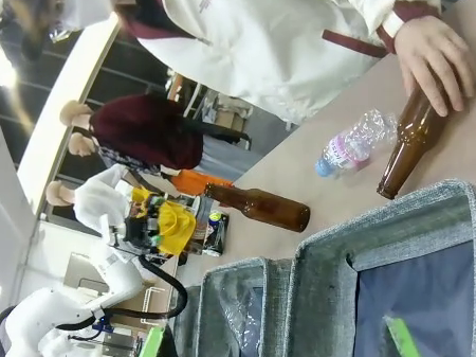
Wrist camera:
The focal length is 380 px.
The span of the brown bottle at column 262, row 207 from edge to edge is 53 mm.
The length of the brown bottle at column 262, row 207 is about 192 mm.
